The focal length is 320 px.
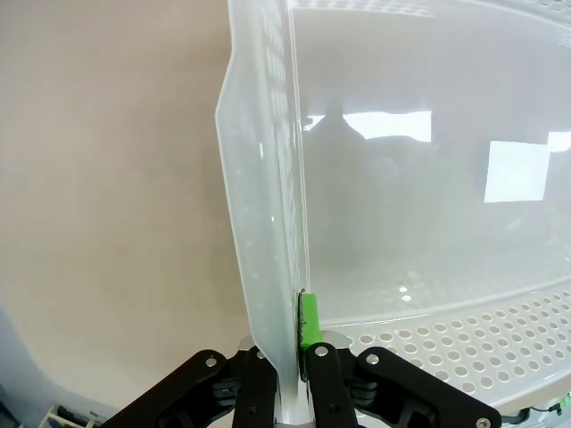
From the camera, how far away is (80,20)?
0.14 meters

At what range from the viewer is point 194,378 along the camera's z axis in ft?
0.28

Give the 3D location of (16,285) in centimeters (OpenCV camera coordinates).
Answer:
(-26.1, 6.5, 23.1)

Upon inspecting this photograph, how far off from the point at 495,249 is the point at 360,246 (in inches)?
3.82

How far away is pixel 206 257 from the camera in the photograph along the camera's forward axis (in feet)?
0.65

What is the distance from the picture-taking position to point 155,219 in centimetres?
18.9

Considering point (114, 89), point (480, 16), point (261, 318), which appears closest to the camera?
point (261, 318)

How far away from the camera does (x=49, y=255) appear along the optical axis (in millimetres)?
209

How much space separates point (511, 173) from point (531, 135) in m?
0.03

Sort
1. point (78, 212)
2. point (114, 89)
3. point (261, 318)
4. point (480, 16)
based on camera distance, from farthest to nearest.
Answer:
point (78, 212)
point (114, 89)
point (480, 16)
point (261, 318)

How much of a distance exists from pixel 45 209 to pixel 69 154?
0.177 feet

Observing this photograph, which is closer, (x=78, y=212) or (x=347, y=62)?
(x=347, y=62)

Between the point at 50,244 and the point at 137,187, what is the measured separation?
0.344 ft

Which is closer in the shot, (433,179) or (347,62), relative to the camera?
(347,62)

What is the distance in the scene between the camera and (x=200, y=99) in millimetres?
158

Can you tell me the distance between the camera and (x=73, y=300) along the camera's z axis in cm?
22.6

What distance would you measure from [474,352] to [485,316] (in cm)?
3.9

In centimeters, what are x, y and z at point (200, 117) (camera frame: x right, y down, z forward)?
(-4.5, -5.4, 16.2)

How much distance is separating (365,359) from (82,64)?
8.13 inches

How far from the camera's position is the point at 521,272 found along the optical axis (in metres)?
0.19

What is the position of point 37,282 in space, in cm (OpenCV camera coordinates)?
(-22.0, 5.6, 22.4)

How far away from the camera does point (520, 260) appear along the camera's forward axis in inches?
7.48

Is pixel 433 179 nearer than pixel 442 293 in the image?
Yes
